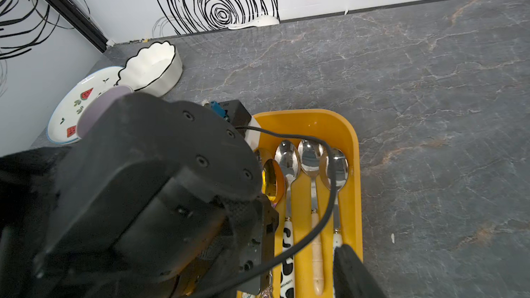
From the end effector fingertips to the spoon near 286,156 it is 9 inches.
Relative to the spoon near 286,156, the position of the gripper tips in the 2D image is lower.
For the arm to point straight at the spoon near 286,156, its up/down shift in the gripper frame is 4 inches down.
